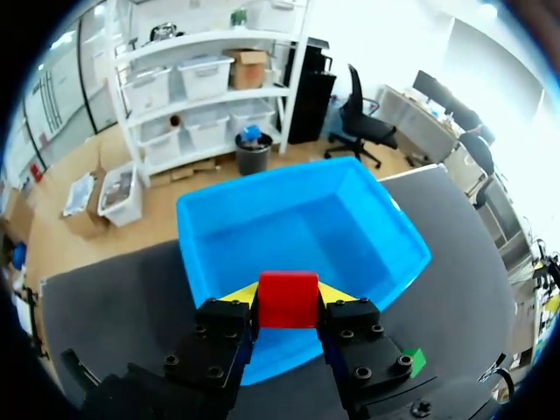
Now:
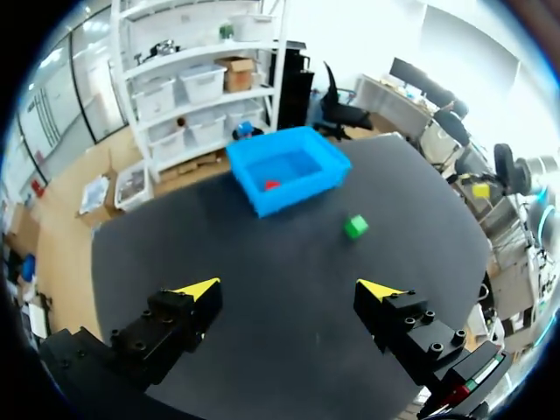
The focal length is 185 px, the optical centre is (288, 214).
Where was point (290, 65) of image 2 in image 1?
[309, 64]
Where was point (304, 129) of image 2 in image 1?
[345, 161]
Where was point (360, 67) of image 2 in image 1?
[383, 78]
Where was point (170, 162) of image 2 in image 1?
[162, 166]
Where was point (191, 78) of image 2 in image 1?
[189, 68]
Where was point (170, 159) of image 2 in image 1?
[162, 163]
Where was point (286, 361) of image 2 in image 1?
out of view
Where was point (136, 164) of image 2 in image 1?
[125, 165]
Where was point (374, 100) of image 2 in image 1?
[394, 112]
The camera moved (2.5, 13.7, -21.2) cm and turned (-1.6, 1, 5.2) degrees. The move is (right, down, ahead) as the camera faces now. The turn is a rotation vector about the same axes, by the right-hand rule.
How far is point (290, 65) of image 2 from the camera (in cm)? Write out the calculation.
In image 1: (309, 64)
Lens distortion: too large to triangulate
Depth ≈ 130.0 cm
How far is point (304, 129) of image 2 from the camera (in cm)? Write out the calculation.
In image 1: (345, 161)
Lens distortion: too large to triangulate
Depth ≈ 44.2 cm
